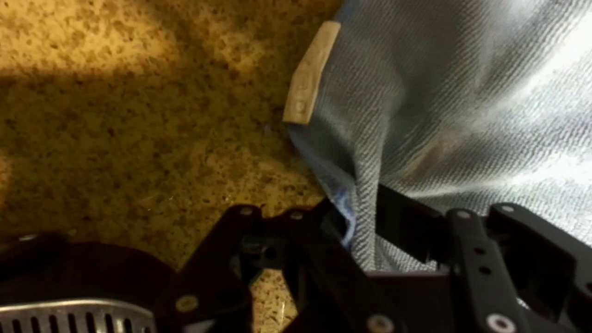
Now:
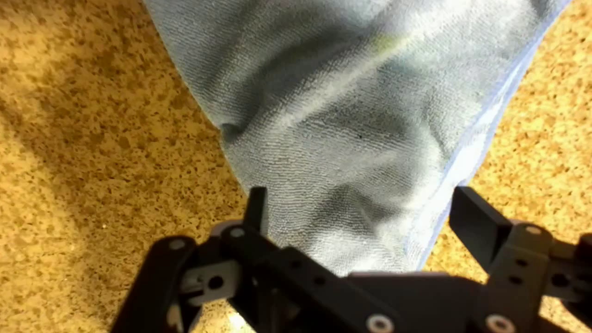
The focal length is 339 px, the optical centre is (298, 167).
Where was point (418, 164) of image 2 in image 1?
out of view
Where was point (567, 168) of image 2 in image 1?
out of view
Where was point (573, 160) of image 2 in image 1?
out of view
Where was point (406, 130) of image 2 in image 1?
out of view
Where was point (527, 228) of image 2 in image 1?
on the gripper
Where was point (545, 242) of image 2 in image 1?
on the gripper
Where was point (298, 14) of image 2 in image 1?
out of view
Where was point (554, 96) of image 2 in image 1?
out of view
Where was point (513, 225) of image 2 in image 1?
on the gripper
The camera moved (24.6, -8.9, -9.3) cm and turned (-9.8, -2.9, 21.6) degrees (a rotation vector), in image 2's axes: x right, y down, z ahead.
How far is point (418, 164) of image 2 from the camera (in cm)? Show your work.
Same point in image 1: out of view, so can't triangulate
Estimated depth ≈ 21.9 cm
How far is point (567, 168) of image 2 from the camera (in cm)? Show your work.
Same point in image 1: out of view, so can't triangulate
Estimated depth ≈ 24.0 cm
